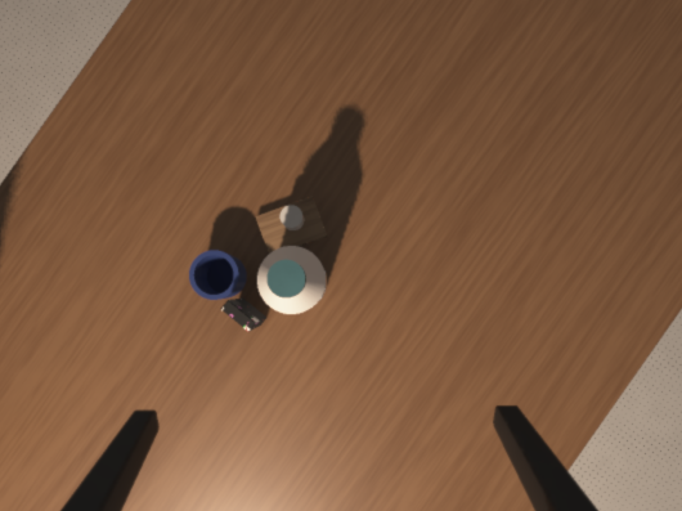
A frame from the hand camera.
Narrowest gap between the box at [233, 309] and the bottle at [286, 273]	2 cm
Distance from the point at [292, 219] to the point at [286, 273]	13 cm
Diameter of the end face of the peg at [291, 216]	2 cm
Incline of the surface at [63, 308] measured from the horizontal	0°
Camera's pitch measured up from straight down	4°
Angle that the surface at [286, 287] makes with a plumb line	90°
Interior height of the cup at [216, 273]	4 cm
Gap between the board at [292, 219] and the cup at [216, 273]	3 cm
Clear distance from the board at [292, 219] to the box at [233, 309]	5 cm
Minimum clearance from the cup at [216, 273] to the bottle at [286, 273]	3 cm
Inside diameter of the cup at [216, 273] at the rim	4 cm
